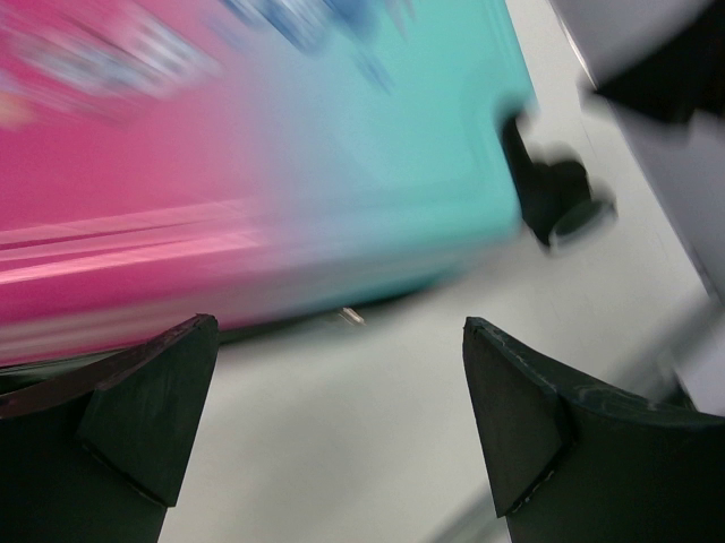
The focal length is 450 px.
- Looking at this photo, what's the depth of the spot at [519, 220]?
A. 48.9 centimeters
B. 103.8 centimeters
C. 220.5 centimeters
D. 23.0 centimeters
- D
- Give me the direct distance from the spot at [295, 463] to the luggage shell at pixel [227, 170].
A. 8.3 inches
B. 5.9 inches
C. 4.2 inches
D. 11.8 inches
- D
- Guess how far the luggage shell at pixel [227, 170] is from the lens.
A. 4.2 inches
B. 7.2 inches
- B
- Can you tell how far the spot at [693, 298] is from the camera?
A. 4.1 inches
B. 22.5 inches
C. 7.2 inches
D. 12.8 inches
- B
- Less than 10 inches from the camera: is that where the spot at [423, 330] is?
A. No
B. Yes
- A
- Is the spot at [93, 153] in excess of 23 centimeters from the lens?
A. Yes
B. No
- B
